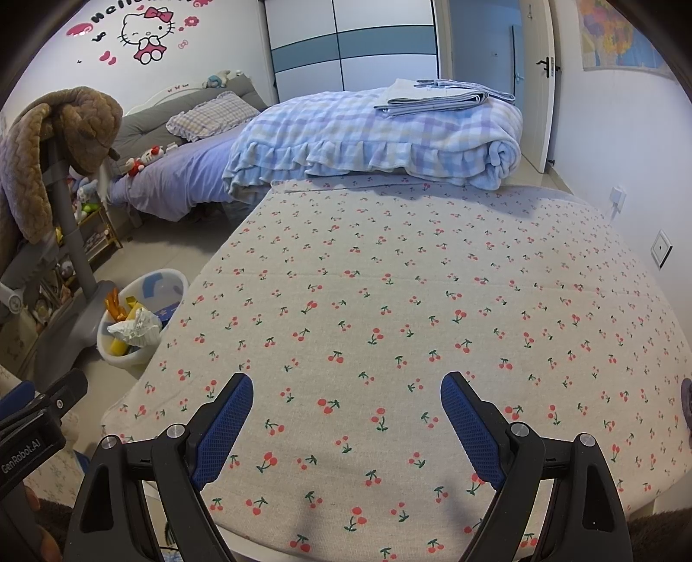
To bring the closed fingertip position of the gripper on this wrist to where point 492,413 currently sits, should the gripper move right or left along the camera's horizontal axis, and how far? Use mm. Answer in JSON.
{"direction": "right", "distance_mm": 49}

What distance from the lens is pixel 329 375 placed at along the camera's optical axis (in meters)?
0.217

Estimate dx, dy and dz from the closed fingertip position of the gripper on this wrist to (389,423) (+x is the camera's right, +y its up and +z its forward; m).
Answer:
(0.029, -0.052, 0.054)

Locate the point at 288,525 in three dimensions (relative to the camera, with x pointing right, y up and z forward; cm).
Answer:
(-4.1, -15.0, 13.2)

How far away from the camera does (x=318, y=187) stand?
48.7 centimetres

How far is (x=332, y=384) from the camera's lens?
0.212m

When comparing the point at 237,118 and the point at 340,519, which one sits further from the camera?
the point at 237,118

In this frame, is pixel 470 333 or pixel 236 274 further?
pixel 236 274

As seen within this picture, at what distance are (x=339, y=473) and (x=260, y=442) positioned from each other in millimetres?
65

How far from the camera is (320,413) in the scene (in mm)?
194

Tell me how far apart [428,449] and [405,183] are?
448 mm

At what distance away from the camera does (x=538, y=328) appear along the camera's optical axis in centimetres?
22.3

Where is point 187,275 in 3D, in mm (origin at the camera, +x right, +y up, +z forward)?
(-611, 110, 881)

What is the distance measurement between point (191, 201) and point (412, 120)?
86.5 cm

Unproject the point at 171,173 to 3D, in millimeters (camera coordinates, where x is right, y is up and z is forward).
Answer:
(-721, 535, 817)

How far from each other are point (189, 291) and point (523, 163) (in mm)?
2465

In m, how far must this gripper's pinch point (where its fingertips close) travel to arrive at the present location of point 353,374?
0.090

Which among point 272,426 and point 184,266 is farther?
point 184,266

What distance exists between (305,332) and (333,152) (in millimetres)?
375

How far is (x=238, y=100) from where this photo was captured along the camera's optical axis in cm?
148.8

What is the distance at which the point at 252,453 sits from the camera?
0.561ft

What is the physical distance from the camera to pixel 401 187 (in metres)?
0.465

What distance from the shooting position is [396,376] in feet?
0.694

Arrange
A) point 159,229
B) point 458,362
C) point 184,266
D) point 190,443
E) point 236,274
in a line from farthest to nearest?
point 159,229 → point 184,266 → point 236,274 → point 458,362 → point 190,443

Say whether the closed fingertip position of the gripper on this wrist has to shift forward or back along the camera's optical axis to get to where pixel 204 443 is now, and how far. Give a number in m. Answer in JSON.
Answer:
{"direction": "back", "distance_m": 0.065}

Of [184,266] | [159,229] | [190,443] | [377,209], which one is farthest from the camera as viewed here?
[159,229]

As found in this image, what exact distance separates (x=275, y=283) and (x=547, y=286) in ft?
1.095
